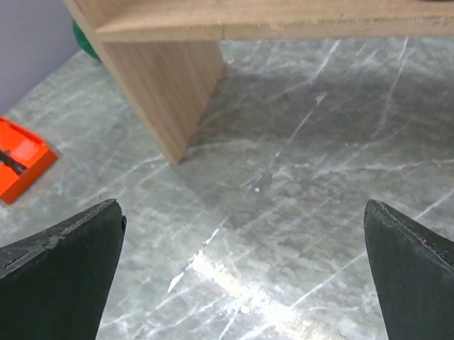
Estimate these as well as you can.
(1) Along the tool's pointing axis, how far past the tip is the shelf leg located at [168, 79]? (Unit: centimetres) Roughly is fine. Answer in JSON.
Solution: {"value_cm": 33}
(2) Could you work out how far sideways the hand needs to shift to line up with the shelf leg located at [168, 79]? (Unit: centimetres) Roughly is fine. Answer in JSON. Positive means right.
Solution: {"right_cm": -11}
